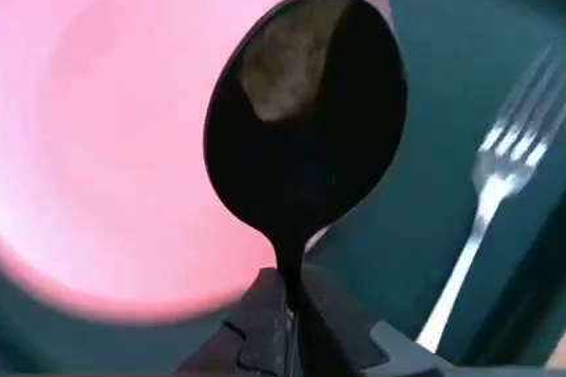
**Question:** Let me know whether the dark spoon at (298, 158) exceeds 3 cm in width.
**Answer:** yes

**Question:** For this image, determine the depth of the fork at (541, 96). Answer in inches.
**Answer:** 8.2 in

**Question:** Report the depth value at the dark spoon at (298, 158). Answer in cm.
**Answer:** 9.6 cm

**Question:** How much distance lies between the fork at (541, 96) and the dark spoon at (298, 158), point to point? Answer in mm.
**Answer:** 180 mm

